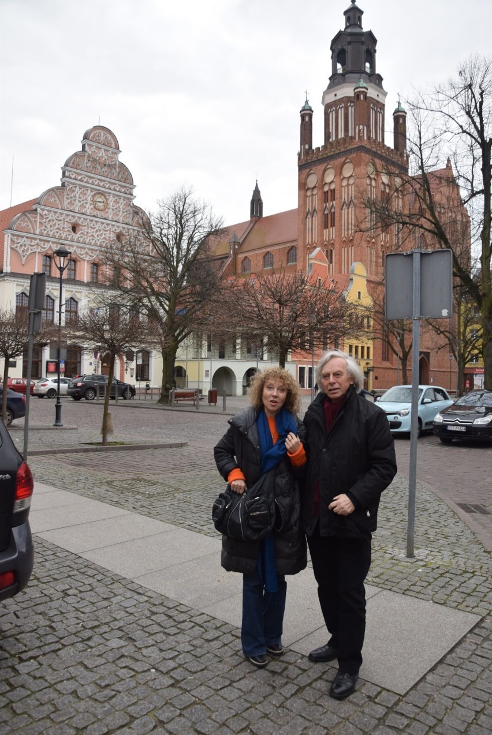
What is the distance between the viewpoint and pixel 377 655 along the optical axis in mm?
3387

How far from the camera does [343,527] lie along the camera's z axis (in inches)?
118

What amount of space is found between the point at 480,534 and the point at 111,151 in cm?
5063

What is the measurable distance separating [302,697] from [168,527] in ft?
11.0

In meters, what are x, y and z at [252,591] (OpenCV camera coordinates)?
(0.03, 1.23, 3.18)

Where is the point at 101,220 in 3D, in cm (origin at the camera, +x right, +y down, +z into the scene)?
(-1252, -1282, 5031)

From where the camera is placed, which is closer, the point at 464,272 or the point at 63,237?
the point at 464,272

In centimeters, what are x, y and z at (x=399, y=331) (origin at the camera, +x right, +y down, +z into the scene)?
(1084, -254, 4078)

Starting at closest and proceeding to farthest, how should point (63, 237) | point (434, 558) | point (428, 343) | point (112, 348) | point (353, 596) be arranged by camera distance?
point (353, 596) < point (434, 558) < point (112, 348) < point (63, 237) < point (428, 343)

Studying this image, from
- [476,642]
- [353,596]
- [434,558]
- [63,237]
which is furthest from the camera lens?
[63,237]

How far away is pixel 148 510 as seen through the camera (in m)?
6.86

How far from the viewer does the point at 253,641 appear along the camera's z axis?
323 cm

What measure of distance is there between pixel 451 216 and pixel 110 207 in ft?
116

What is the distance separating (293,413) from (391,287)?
2.84 m

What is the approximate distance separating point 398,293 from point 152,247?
107ft

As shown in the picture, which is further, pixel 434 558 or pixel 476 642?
pixel 434 558

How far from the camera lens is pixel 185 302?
33.4m

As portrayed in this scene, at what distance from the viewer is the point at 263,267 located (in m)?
75.2

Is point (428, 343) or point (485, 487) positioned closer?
point (485, 487)

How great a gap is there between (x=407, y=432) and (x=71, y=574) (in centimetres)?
1360

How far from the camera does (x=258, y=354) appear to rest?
97.3 ft

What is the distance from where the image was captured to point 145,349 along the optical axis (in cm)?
2120

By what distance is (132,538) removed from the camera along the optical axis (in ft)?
18.6
